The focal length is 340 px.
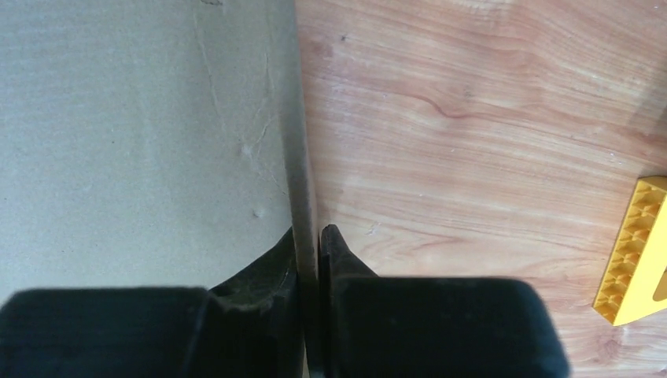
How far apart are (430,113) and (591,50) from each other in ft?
0.237

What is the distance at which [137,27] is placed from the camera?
0.110 metres

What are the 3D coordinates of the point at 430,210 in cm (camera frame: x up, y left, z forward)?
(-1.1, -4.8, 16.3)

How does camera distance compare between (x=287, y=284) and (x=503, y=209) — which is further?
(x=503, y=209)

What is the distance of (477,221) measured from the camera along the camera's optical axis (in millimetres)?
171

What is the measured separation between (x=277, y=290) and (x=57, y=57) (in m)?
0.108

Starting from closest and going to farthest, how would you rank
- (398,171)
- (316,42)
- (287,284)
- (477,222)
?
(287,284)
(316,42)
(398,171)
(477,222)

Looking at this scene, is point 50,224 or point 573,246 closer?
point 50,224

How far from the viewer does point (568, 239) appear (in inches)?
7.39

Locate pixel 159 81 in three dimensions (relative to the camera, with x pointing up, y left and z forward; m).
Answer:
(0.037, 0.060, 0.118)

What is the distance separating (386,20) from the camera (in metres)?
0.121

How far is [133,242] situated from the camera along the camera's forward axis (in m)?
0.144

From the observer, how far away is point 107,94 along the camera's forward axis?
0.117 metres

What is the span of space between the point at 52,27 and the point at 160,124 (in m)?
0.042

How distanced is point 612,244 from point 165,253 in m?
0.243

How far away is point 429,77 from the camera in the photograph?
13.3 cm

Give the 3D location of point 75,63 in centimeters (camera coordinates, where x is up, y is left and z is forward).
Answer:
(4.1, 8.5, 11.2)

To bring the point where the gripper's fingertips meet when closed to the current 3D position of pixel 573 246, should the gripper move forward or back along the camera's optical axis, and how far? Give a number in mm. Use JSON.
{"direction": "forward", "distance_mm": 42}

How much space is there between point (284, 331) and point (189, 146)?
8.5 cm

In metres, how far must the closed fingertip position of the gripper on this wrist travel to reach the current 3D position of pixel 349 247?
0.025

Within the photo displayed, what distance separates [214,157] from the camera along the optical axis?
0.437ft

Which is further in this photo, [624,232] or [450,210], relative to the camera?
[624,232]

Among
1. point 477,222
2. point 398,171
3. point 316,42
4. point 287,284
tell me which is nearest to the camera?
point 287,284

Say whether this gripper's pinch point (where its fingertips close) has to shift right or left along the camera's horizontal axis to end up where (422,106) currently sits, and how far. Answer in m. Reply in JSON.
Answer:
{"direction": "right", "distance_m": 0.044}

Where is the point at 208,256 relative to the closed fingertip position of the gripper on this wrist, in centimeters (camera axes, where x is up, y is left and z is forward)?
(-1.4, 5.0, 0.4)

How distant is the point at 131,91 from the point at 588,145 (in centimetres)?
20.0

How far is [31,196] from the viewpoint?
12.8 cm
